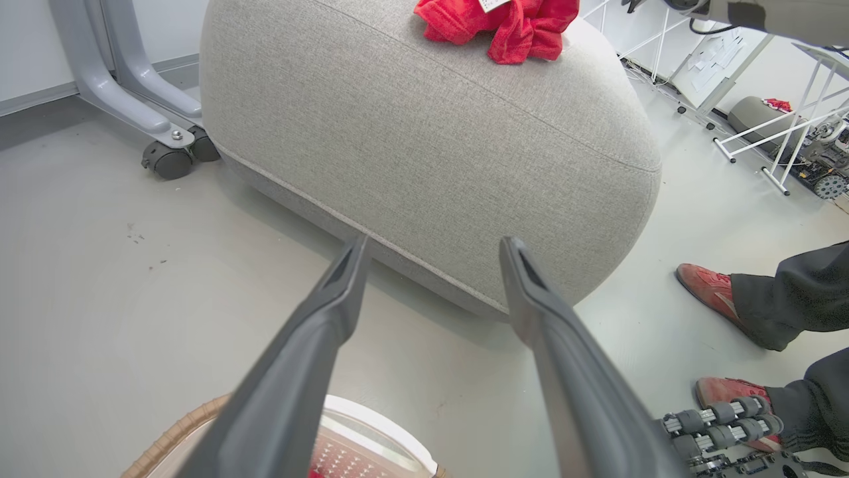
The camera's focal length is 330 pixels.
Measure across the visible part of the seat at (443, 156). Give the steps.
True size ≈ 53.0 cm
Edge pixels: (206, 129), (660, 181)
Size in pixels = √((660 - 206)² + (181 - 129)²) = 457 px
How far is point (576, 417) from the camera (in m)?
0.060
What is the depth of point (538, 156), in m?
0.300
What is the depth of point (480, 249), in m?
0.359
